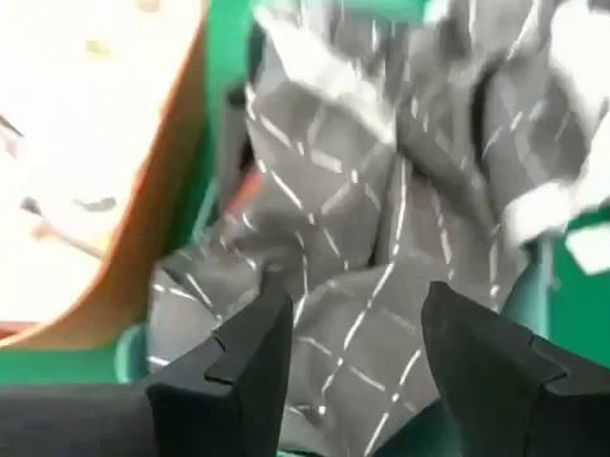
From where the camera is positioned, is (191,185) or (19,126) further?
(191,185)

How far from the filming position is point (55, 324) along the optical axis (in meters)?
0.18

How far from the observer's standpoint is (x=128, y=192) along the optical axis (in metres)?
0.23

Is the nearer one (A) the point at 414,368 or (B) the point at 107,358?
(A) the point at 414,368

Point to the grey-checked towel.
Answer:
(378, 255)

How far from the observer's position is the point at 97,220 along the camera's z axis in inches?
8.85

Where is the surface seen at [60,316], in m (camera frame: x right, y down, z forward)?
(-0.104, 0.038, 0.176)

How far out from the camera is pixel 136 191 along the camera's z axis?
0.714 ft

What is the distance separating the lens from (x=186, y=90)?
276 mm

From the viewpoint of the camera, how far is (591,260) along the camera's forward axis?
33.4 centimetres

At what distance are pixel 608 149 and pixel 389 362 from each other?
299mm

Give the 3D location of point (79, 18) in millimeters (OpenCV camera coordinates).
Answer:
(-118, -110, 219)

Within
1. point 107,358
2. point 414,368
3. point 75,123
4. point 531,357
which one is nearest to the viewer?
point 531,357

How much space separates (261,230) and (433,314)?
124mm

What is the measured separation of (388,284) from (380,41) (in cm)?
14.5

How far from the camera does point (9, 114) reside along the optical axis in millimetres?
262

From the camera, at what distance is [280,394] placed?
3.40 inches

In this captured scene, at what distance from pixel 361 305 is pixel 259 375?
12.8 cm
